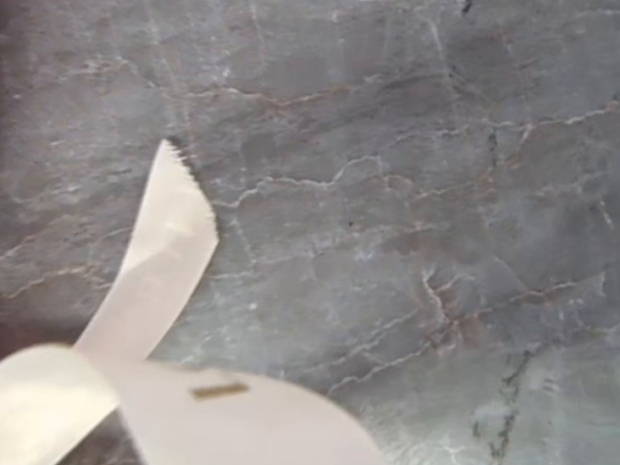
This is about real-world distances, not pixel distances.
distance between pixel (449, 48) and pixel (373, 230):
52 millimetres
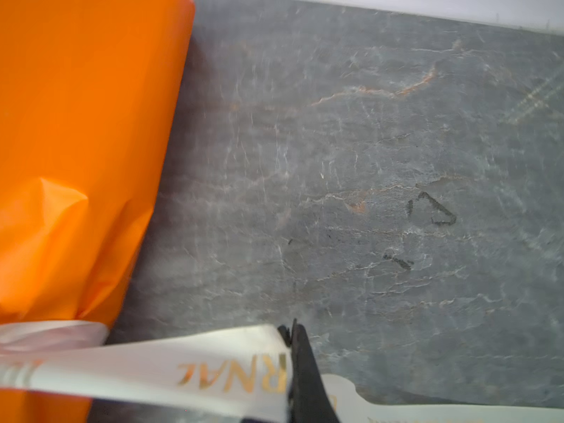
distance between pixel (254, 277) and pixel (18, 292):
145 millimetres
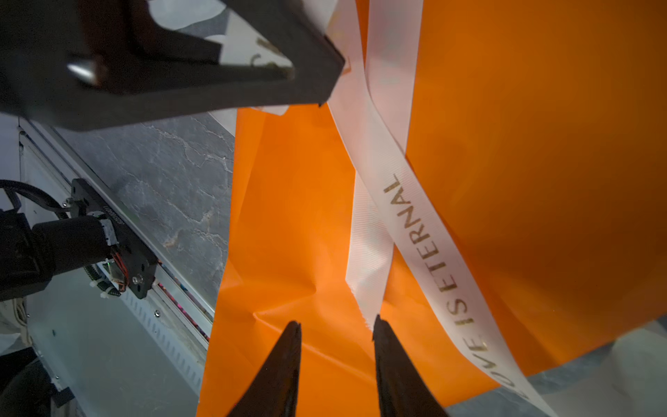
distance between pixel (96, 152) and pixel (195, 327):
270 millimetres
